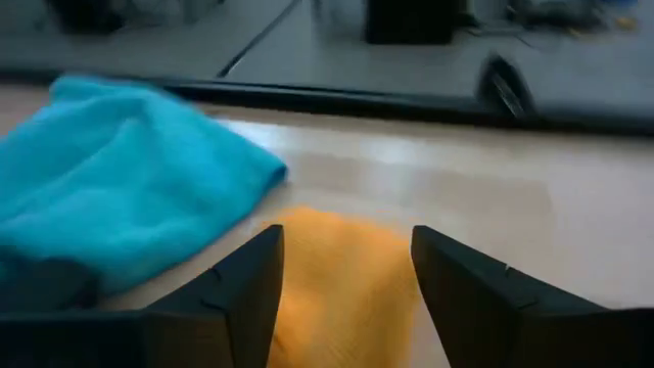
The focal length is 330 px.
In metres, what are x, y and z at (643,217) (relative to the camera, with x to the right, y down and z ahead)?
(0.193, 0.021, 0.200)

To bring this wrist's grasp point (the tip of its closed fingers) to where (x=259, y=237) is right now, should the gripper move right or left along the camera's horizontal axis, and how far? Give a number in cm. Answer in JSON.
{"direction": "left", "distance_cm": 2.9}

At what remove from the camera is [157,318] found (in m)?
0.036

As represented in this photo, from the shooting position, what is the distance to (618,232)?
19.4 centimetres

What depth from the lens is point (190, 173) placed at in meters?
0.233

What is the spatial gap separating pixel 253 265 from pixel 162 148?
207 mm

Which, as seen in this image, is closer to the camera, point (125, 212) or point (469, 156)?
point (125, 212)

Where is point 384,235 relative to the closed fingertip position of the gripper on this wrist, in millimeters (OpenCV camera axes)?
(21, 10, 68)

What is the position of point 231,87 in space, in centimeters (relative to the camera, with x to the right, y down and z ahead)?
(-9.1, -9.2, 32.0)

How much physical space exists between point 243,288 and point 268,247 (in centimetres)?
2.0

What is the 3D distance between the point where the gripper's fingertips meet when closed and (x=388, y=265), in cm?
6.2

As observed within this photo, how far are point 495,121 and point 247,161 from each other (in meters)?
0.200

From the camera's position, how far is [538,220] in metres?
0.205

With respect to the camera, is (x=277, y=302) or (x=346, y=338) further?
(x=346, y=338)

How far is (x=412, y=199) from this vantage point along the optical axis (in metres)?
0.225

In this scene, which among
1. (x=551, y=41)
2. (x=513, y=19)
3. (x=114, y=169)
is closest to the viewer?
(x=114, y=169)

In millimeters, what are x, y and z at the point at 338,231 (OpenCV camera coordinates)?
(7, 26, 178)

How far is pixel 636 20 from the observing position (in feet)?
7.815

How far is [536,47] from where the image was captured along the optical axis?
7.268ft

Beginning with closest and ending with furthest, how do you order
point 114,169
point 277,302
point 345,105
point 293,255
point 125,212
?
point 277,302
point 293,255
point 125,212
point 114,169
point 345,105

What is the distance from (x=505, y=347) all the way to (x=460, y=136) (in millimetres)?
229

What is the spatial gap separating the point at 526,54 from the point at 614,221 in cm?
242.5

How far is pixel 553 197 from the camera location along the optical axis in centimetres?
21.6

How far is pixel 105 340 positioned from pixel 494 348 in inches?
2.66

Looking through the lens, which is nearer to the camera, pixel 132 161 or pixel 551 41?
pixel 132 161

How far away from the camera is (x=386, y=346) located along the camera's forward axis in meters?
0.152

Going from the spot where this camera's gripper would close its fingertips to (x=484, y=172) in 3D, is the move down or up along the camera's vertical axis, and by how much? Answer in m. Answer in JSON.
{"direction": "up", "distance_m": 0.026}
